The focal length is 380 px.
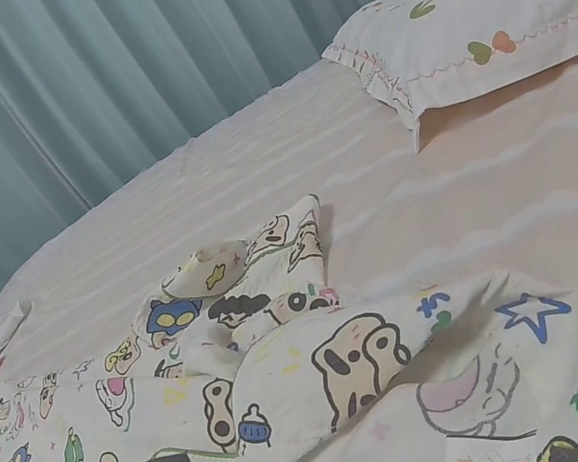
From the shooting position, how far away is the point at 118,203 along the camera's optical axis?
107.7cm

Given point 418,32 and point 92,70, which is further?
point 92,70

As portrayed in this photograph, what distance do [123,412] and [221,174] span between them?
43.3 centimetres

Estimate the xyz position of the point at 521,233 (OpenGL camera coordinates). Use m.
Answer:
(0.119, 0.000, -0.173)

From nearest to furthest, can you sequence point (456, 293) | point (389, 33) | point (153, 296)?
point (456, 293) < point (153, 296) < point (389, 33)

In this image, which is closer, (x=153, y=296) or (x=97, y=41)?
(x=153, y=296)

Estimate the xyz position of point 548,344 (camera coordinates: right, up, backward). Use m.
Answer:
(0.081, -0.035, -0.099)

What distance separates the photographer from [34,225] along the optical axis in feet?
5.606

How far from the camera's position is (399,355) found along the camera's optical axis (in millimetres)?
123

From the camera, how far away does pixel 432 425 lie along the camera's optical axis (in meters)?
0.117

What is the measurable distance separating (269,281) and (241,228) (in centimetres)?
13.3

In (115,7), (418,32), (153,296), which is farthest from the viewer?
(115,7)

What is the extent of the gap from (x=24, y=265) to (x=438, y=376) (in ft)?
5.790

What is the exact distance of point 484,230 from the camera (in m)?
0.191

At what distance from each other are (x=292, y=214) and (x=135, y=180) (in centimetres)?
110.4

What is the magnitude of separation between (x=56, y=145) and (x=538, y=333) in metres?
1.830

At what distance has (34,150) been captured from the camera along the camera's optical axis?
1531 mm

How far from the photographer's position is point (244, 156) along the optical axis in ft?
2.044

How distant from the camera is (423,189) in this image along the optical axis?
25.4 cm

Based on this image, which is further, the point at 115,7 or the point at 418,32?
the point at 115,7

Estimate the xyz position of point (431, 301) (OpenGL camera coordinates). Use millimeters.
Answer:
(49, -24, -124)

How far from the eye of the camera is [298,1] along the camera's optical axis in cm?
131.8

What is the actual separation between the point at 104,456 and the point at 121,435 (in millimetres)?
23
